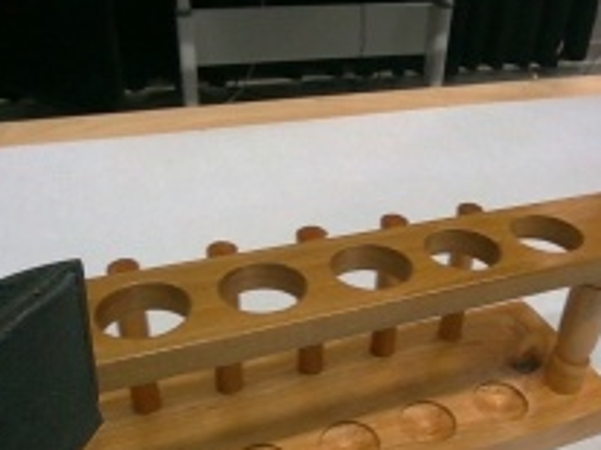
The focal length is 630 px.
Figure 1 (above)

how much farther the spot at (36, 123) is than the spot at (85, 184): 0.123 metres
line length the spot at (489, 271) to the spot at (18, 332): 0.132 metres
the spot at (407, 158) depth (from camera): 0.434 metres
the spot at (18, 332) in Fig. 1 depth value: 0.071 metres
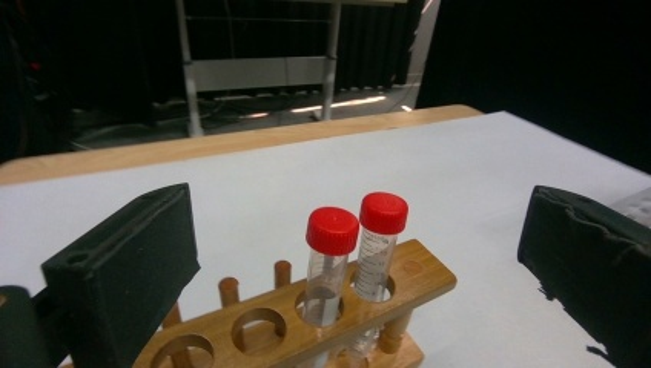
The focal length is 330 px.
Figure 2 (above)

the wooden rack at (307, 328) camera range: 0.144 metres
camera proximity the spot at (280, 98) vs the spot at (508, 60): the spot at (508, 60)
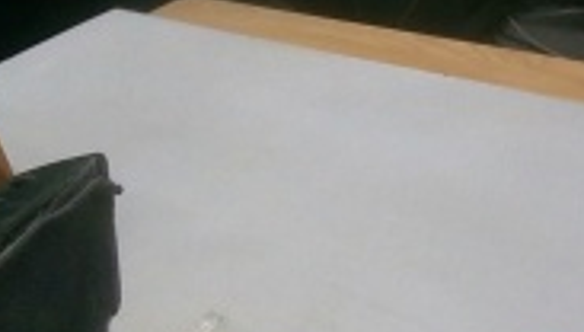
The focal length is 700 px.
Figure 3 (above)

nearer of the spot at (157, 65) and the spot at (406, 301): the spot at (406, 301)
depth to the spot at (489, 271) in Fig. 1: 0.172 metres
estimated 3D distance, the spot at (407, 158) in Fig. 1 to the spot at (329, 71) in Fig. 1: 1.994 metres
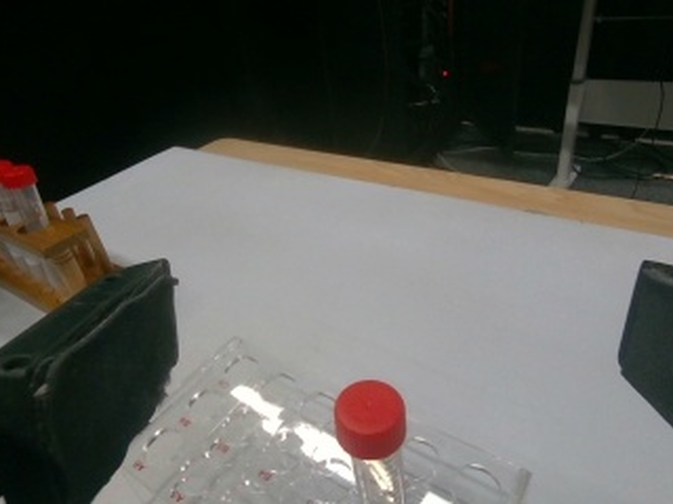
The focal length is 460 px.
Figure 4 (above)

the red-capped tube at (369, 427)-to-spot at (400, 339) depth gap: 0.200 metres
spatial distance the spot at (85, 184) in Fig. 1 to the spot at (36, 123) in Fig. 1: 0.156 metres
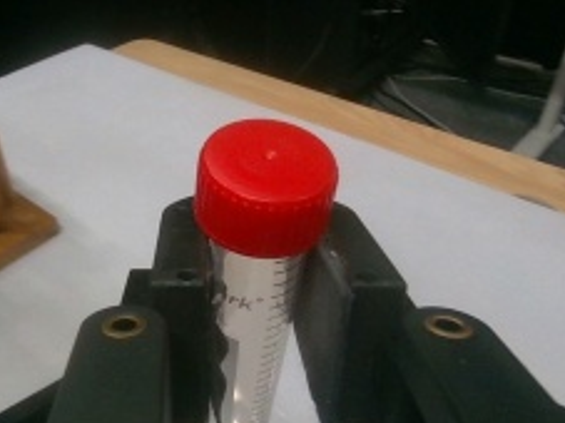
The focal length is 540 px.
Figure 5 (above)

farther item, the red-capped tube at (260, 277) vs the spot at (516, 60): the spot at (516, 60)
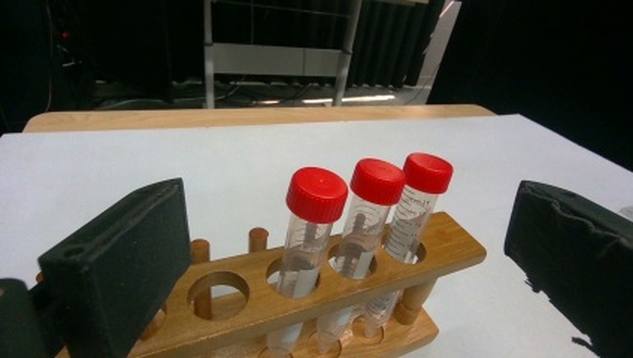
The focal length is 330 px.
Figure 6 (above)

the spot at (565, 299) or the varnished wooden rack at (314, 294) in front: the spot at (565, 299)
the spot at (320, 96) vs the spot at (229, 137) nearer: the spot at (229, 137)
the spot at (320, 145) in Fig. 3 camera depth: 0.466 metres
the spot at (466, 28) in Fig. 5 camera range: 1.814 metres
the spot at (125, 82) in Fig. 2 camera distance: 1.488 metres
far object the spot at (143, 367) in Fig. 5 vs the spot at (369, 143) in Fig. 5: the spot at (369, 143) in Fig. 5
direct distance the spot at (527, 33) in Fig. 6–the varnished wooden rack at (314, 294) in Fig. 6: 1.374 metres
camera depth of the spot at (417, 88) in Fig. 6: 2.714 metres
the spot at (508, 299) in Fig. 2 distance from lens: 0.274 metres
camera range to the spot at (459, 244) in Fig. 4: 0.413 metres
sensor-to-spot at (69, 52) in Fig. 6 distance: 1.503 metres
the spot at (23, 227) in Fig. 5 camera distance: 0.371 metres
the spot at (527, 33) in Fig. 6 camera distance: 1.137 metres
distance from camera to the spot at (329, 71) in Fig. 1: 2.360 metres
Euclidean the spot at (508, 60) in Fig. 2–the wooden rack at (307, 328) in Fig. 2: 1.343 metres
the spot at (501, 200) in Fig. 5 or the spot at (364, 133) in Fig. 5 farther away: the spot at (364, 133) in Fig. 5
